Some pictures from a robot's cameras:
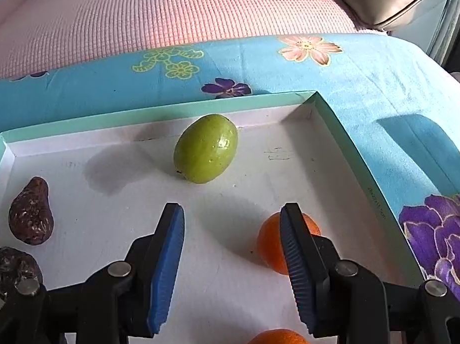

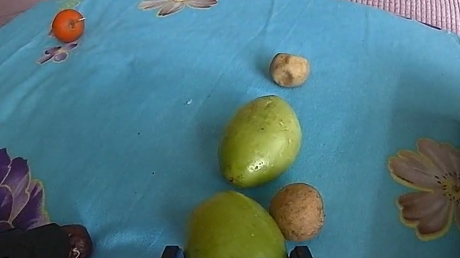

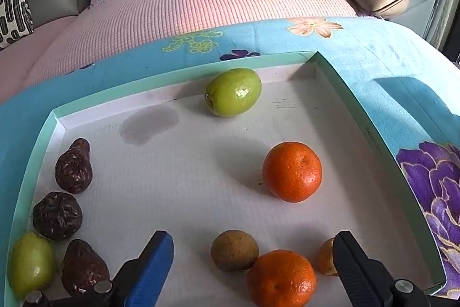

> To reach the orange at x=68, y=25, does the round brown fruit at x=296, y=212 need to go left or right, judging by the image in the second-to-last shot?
left
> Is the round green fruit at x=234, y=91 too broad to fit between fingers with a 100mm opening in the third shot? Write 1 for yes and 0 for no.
0
